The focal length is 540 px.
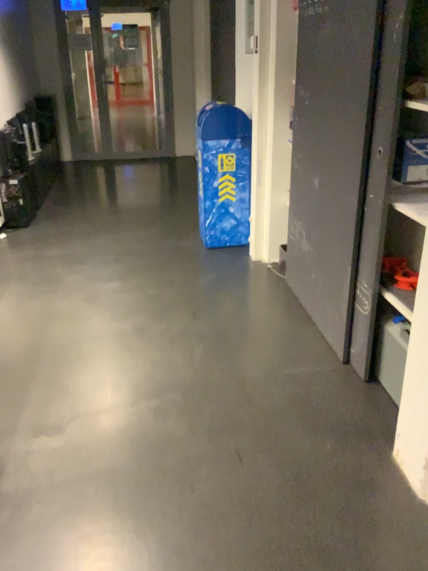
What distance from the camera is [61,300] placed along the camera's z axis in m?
3.41

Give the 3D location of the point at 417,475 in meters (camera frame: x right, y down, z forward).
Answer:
(0.71, 0.66, 1.91)

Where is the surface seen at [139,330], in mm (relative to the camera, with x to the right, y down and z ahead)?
(-425, 254, 3049)

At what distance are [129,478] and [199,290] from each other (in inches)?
66.6

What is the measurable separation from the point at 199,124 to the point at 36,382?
7.30 ft

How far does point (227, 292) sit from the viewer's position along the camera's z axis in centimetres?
350

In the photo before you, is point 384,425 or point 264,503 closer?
point 264,503

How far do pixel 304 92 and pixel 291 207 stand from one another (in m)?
0.71

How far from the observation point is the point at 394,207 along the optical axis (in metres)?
2.23

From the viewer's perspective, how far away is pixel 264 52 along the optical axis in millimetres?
3352

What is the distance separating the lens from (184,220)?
4.85m

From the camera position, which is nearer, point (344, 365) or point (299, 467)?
point (299, 467)

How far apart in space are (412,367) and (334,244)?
37.4 inches

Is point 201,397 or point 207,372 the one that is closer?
point 201,397

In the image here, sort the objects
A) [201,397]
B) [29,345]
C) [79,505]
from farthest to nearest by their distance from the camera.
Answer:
[29,345] → [201,397] → [79,505]

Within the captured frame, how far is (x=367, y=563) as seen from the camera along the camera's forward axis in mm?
1680

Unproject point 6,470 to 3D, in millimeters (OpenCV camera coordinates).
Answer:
(-788, 703, 2040)

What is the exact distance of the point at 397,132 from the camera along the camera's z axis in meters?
2.42

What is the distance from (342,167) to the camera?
8.24 ft

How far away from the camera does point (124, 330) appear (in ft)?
10.0

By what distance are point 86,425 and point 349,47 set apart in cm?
197

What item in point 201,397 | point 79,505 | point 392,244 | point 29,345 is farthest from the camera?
point 29,345

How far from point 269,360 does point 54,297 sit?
4.98 ft
